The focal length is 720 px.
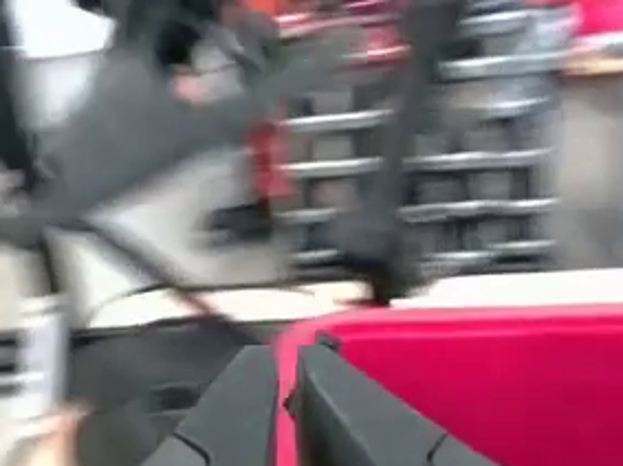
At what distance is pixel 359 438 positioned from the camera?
0.07 metres

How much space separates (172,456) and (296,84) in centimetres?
44.2

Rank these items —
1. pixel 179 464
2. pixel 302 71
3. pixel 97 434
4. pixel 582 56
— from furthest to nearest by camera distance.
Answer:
pixel 582 56 → pixel 97 434 → pixel 302 71 → pixel 179 464

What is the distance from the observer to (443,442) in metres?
0.07

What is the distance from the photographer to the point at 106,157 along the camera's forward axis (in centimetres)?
52.7

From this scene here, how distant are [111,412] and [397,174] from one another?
1.253 ft

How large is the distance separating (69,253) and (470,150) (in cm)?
202.0

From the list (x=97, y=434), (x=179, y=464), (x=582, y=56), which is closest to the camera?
(x=179, y=464)

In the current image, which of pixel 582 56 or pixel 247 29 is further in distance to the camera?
pixel 582 56

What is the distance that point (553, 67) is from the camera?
2.48 metres

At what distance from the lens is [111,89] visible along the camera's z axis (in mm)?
495

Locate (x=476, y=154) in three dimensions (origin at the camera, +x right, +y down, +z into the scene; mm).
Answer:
(563, -271, 2599)

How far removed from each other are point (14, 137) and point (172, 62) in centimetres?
29.7

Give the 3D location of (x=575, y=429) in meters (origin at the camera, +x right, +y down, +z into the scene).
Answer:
(0.174, 0.132, 0.499)

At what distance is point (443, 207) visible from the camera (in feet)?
8.75

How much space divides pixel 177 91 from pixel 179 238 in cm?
287.9

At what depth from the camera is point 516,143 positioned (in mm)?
2594

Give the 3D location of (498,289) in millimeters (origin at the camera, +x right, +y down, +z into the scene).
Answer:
(231, 72, 935)

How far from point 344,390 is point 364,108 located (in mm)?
2595

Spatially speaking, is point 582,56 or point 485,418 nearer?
point 485,418

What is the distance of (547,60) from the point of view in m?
2.47

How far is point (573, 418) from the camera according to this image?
1.627 feet

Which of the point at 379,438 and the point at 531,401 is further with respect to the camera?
the point at 531,401
